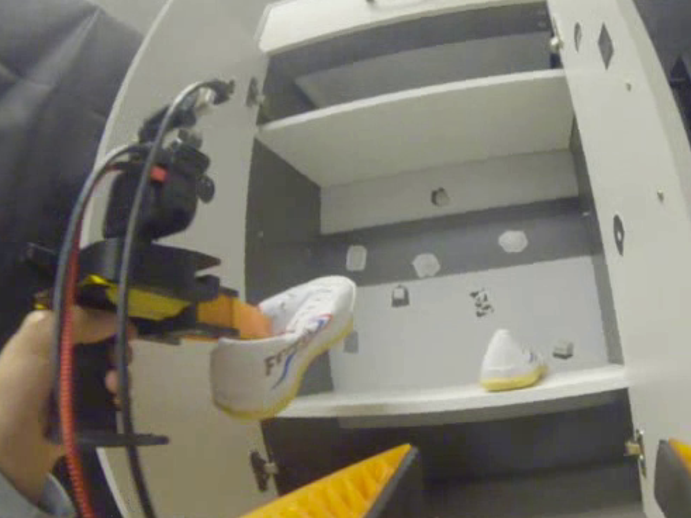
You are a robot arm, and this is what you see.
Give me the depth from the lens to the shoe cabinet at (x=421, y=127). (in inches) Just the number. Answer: 27.3
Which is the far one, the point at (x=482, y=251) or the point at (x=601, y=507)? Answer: point at (x=482, y=251)
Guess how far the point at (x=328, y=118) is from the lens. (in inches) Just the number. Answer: 26.4
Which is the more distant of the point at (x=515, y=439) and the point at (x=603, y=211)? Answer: point at (x=515, y=439)
